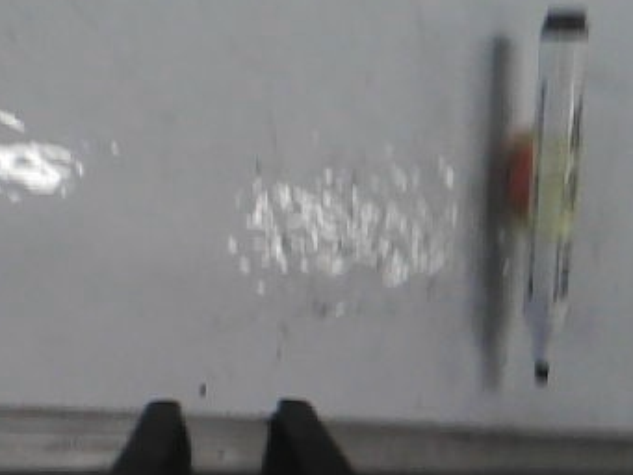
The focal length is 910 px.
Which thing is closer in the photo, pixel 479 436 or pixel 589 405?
pixel 479 436

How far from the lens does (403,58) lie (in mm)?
307

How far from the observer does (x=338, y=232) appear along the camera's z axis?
30.5cm

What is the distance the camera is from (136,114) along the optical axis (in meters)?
0.255

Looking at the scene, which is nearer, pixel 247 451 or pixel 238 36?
pixel 238 36

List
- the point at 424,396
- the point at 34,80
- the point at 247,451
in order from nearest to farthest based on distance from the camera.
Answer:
the point at 34,80
the point at 247,451
the point at 424,396

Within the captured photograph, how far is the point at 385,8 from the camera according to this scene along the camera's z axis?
299 millimetres

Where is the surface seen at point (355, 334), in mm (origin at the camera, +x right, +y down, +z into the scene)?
(13, 33, 317)

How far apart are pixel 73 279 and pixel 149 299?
25 millimetres

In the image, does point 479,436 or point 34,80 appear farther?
point 479,436

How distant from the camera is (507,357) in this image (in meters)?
0.363

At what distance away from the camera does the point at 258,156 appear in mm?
282

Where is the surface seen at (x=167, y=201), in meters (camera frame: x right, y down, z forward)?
(-0.044, -0.011, 0.266)

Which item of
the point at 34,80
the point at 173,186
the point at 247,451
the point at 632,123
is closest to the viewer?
the point at 34,80

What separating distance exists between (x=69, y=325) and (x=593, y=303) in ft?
0.735

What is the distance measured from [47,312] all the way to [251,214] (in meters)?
0.070

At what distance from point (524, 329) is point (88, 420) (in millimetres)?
180

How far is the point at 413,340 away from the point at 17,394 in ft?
0.473

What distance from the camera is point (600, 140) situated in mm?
370

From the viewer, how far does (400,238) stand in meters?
0.321

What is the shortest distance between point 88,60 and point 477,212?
159mm

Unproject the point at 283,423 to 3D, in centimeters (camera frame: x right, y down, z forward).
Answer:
(-0.4, 2.3, 11.3)

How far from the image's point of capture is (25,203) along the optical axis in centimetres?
24.1
